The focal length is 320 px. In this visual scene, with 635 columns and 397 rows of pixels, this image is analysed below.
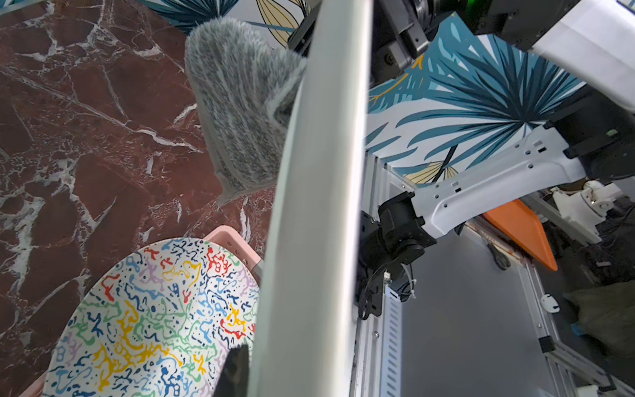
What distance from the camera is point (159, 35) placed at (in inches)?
25.27

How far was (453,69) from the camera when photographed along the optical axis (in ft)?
2.34

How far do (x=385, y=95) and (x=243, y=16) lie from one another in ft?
1.20

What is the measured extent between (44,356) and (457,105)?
2.674 ft

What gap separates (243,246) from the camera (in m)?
0.41

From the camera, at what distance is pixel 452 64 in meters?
0.71

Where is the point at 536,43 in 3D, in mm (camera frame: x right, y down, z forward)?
(181, -124, 307)

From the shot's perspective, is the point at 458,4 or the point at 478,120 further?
the point at 478,120

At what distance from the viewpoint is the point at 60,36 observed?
1.602 ft

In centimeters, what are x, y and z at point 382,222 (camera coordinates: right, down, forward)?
(10.2, 3.6, 57.2)

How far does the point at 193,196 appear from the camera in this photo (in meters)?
0.50

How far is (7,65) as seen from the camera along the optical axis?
16.01 inches

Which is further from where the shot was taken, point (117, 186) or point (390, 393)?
point (390, 393)

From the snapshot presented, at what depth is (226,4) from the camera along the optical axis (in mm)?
691

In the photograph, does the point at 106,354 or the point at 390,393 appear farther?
the point at 390,393

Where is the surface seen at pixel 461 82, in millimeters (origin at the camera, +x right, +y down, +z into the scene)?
(290, -229, 731)

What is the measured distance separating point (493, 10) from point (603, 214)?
4.343 ft

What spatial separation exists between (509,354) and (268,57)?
779 millimetres

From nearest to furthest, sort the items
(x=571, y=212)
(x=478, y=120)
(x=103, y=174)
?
(x=103, y=174)
(x=478, y=120)
(x=571, y=212)

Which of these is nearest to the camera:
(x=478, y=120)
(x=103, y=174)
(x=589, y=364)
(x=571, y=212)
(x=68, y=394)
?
(x=68, y=394)

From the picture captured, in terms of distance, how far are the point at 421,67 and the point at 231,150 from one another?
1.956ft

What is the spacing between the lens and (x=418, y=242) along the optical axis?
548 mm

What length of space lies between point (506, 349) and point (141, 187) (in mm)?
766
